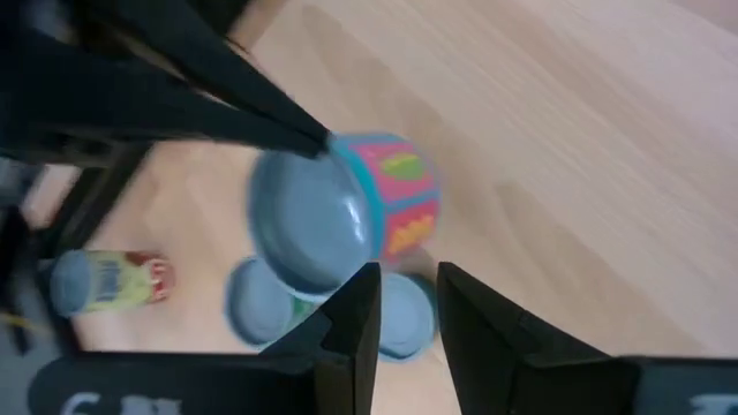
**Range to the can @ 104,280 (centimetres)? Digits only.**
36.3

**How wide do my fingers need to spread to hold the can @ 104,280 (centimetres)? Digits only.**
5.9

